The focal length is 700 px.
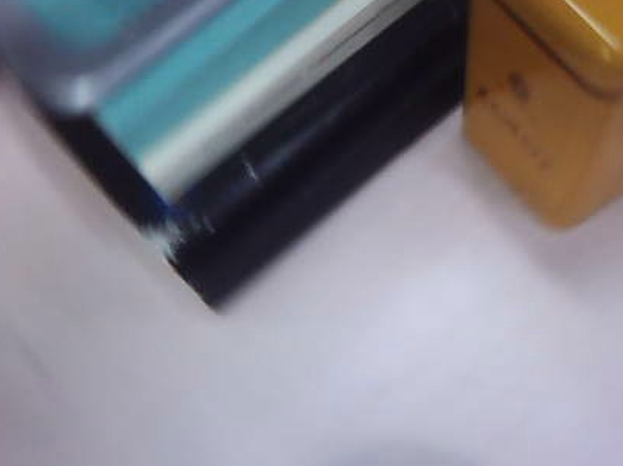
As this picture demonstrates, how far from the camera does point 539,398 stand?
311 millimetres

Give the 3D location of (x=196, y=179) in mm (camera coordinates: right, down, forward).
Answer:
(-53, -25, 330)

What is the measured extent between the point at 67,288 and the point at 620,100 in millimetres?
282

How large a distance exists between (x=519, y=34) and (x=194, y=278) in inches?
7.01

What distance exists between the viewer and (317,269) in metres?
0.357

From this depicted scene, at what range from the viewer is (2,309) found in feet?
1.248

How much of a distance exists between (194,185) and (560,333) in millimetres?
182

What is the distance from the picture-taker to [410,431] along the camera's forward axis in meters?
0.316

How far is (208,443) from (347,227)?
0.415ft

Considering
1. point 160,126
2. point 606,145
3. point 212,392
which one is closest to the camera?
point 606,145

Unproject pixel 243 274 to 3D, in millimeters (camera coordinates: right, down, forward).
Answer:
(-34, 20, 350)

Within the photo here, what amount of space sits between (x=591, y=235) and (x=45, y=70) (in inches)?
10.11

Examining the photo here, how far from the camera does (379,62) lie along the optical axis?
34.5cm

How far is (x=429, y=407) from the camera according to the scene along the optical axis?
319 mm

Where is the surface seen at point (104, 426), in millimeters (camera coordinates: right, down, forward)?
(-101, 94, 345)

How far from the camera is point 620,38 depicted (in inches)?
8.94

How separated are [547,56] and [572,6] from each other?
0.026 metres

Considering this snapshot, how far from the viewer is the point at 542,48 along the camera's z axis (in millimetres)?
257

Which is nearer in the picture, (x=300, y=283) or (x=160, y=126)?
(x=160, y=126)

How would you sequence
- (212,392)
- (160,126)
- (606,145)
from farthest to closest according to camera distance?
(212,392) > (160,126) > (606,145)

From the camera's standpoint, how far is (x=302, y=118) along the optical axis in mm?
338
